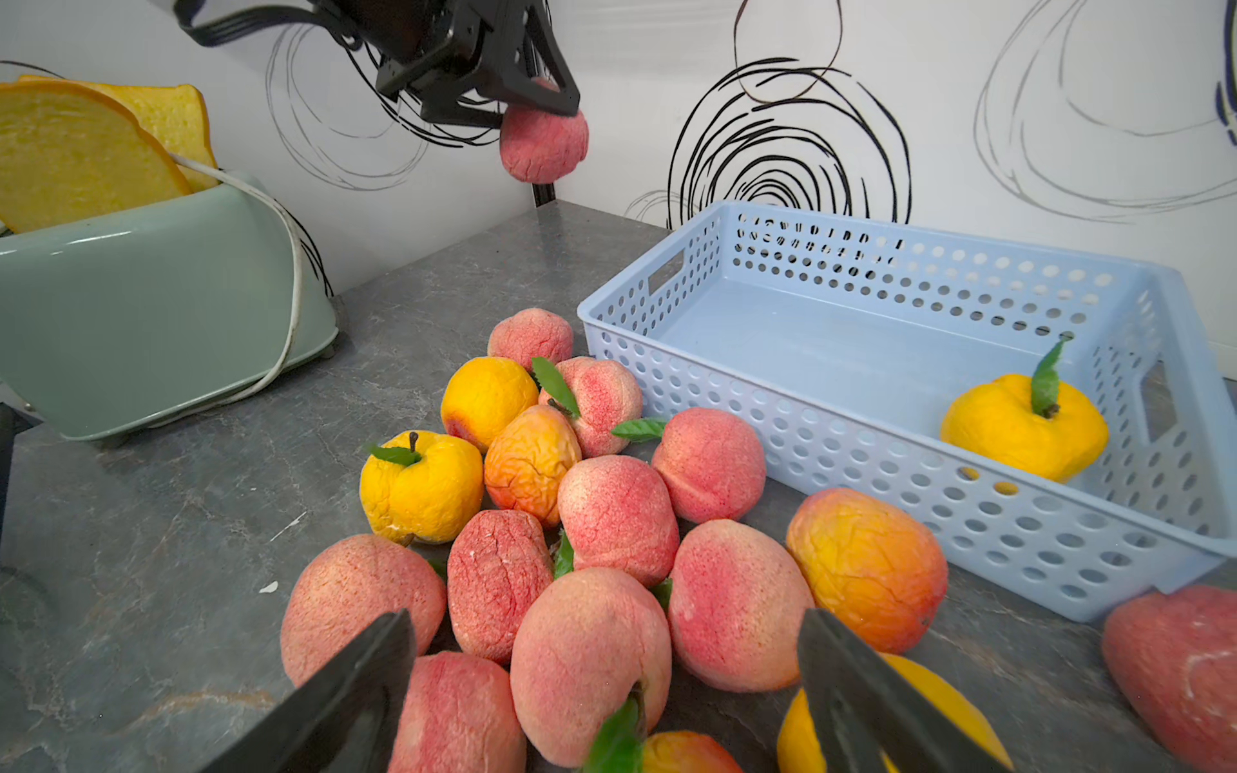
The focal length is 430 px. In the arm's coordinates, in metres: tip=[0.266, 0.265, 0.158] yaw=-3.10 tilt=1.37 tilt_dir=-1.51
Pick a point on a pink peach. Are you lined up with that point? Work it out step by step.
Pink peach: at (594, 637)
Where the gripper would land if it went straight down: (636, 753)
Error right in the picture ≈ -0.014 m
Error up in the picture ≈ 0.031 m
Picture right, in the arm's axes = (cos(yaw), sin(yaw)) = (cos(-3.10), sin(-3.10)) = (-0.999, -0.042)
Picture up, in the arm's axes = (-sin(yaw), cos(yaw)) = (0.042, -0.999)
Move = error right * picture right + error up * picture up = -0.014 * (-0.999, -0.042) + 0.031 * (0.042, -0.999) = (0.015, -0.030) m
Target = tip + move = (0.266, 0.265) + (0.015, -0.030) = (0.281, 0.235) m
Distance to move = sqrt(0.015^2 + (-0.030)^2) = 0.034 m
Lined up (within 0.02 m)? 0.034 >= 0.02, so no
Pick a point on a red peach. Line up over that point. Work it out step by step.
Red peach: at (367, 578)
Where the gripper would land if it went straight down: (636, 753)
Error right in the picture ≈ -0.122 m
Error up in the picture ≈ 0.063 m
Picture right, in the arm's axes = (cos(yaw), sin(yaw)) = (cos(-3.10), sin(-3.10)) = (-0.999, -0.042)
Picture up, in the arm's axes = (-sin(yaw), cos(yaw)) = (0.042, -0.999)
Move = error right * picture right + error up * picture up = -0.122 * (-0.999, -0.042) + 0.063 * (0.042, -0.999) = (0.125, -0.058) m
Target = tip + move = (0.266, 0.265) + (0.125, -0.058) = (0.391, 0.207) m
Distance to move = sqrt(0.125^2 + (-0.058)^2) = 0.138 m
Lined up before moving (within 0.02 m)? 0.138 >= 0.02, so no
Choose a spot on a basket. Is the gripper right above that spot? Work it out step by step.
Basket: at (826, 326)
Where the gripper would land if it went straight down: (636, 753)
Error right in the picture ≈ 0.193 m
Error up in the picture ≈ 0.316 m
Picture right, in the arm's axes = (cos(yaw), sin(yaw)) = (cos(-3.10), sin(-3.10)) = (-0.999, -0.042)
Picture up, in the arm's axes = (-sin(yaw), cos(yaw)) = (0.042, -0.999)
Move = error right * picture right + error up * picture up = 0.193 * (-0.999, -0.042) + 0.316 * (0.042, -0.999) = (-0.180, -0.324) m
Target = tip + move = (0.266, 0.265) + (-0.180, -0.324) = (0.086, -0.059) m
Distance to move = sqrt((-0.180)^2 + (-0.324)^2) = 0.371 m
Lined up (within 0.02 m)? 0.371 >= 0.02, so no
